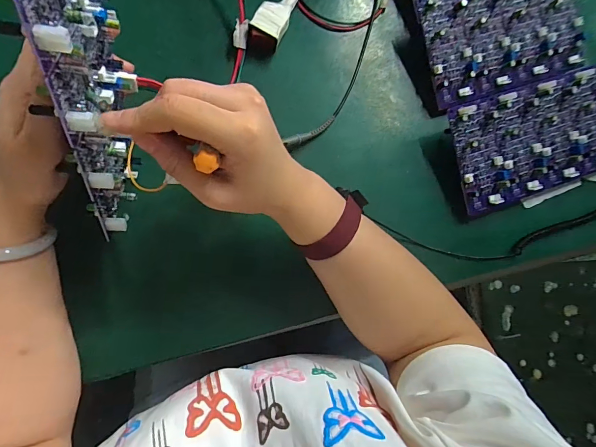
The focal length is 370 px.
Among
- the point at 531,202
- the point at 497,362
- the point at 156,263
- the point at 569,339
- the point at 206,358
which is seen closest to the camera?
the point at 497,362

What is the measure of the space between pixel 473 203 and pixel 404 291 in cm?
14.6

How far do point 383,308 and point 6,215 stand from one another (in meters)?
0.288

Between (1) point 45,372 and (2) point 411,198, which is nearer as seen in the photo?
(1) point 45,372

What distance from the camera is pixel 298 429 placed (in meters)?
0.252

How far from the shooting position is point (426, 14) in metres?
0.372

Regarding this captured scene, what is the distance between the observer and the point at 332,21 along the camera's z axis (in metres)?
0.391

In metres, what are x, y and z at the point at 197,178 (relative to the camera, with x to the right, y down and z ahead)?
(-0.063, -0.029, 0.231)

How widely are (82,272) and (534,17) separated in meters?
0.528

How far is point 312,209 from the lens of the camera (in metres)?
0.278

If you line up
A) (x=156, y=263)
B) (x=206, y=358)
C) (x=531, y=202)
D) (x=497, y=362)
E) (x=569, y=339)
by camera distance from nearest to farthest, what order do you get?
(x=497, y=362) → (x=156, y=263) → (x=531, y=202) → (x=206, y=358) → (x=569, y=339)

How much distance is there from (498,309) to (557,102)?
431 millimetres

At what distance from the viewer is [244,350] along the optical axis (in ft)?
1.788

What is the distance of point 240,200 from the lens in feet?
0.791

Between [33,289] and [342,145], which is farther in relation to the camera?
[342,145]

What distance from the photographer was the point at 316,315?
0.356 m

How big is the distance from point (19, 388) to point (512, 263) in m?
0.471

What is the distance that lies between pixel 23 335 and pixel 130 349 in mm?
89

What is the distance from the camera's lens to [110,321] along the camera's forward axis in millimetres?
345

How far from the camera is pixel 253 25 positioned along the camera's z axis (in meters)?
0.357

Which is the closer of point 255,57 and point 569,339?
point 255,57

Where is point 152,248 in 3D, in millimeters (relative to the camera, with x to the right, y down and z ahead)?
(-140, 24, 356)

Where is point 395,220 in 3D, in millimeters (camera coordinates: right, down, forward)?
(105, -3, 392)
